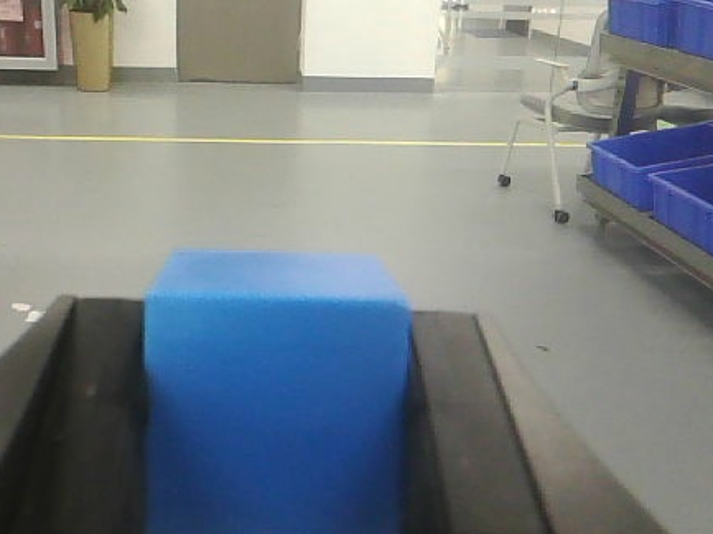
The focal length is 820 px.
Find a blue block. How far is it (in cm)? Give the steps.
Position in the image: (279, 407)
Endpoints: (149, 397), (402, 403)
Size in the image = √((402 - 149)² + (403 - 397)²) = 253 px
True size ≈ 3.1 cm
Distance = focal length × true size / size in the image = 820 × 3.1 / 253 = 10.0 cm
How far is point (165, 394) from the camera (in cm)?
9.9
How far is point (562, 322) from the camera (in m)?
2.299
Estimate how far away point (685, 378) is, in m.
2.034
